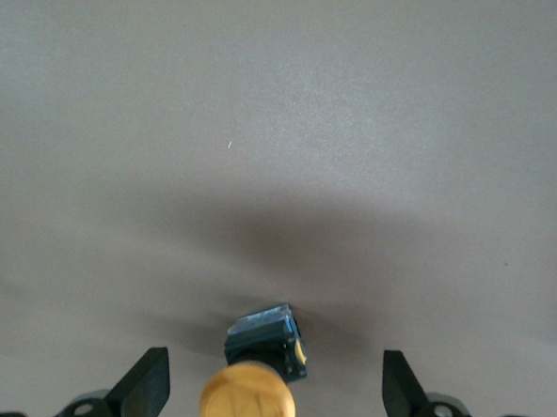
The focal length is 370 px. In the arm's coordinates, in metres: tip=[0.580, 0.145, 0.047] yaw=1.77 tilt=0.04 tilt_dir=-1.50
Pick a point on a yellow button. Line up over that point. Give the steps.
Yellow button: pixel (247, 407)
Going straight down, the gripper lands at: (279, 359)
Error right in the picture: about -0.010 m
Error up in the picture: about -0.007 m
Picture right, in the arm's axes = (cos(yaw), sin(yaw)) = (cos(1.77), sin(1.77)) = (-0.198, 0.980)
Picture up, in the arm's axes = (-sin(yaw), cos(yaw)) = (-0.980, -0.198)
Move = error right * picture right + error up * picture up = -0.010 * (-0.198, 0.980) + (-0.007) * (-0.980, -0.198) = (0.009, -0.008) m
Goal = tip + move = (0.580, 0.145) + (0.009, -0.008) = (0.589, 0.137) m
Distance to move = sqrt(0.009^2 + (-0.008)^2) = 0.012 m
Lined up before the move (within 0.02 m)? 0.012 < 0.02, so yes
